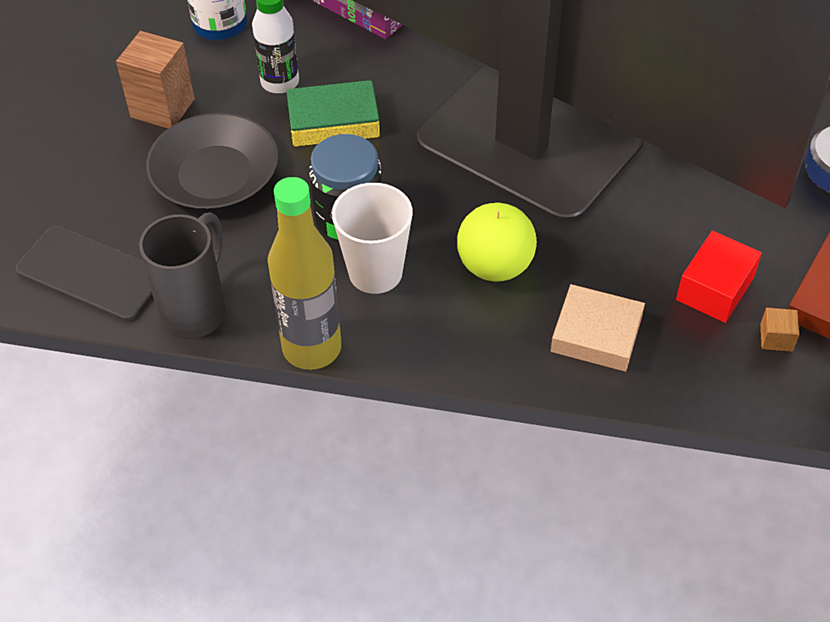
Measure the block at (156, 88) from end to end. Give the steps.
Physical size ~ 10.9 cm
Opposite edges: (145, 32), (165, 127)
Size in the image = sqrt((165 - 145)**2 + (127 - 32)**2) = 97 px
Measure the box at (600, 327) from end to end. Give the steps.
Physical size ~ 7.7 cm
Opposite edges: (559, 317), (635, 337)
Size in the image = sqrt((635 - 559)**2 + (337 - 317)**2) = 79 px
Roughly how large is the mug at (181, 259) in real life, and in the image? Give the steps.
Physical size ~ 12.7 cm
Opposite edges: (180, 215), (185, 338)
Size in the image = sqrt((185 - 180)**2 + (338 - 215)**2) = 123 px
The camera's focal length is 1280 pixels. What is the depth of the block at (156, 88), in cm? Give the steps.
Depth = focal length * physical size / size in the image = 1280 * 10.9 / 97 = 143.8 cm
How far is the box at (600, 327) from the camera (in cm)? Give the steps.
Depth = focal length * physical size / size in the image = 1280 * 7.7 / 79 = 124.8 cm
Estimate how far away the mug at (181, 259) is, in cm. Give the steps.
Depth = focal length * physical size / size in the image = 1280 * 12.7 / 123 = 132.2 cm
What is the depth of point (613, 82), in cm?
131.2
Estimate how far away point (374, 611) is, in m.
2.06
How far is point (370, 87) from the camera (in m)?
1.47
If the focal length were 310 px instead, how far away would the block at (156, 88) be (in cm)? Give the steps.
Depth = focal length * physical size / size in the image = 310 * 10.9 / 97 = 34.8 cm
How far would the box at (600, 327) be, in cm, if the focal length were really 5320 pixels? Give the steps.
Depth = focal length * physical size / size in the image = 5320 * 7.7 / 79 = 518.5 cm
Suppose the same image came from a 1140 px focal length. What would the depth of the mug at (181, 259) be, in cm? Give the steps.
Depth = focal length * physical size / size in the image = 1140 * 12.7 / 123 = 117.7 cm
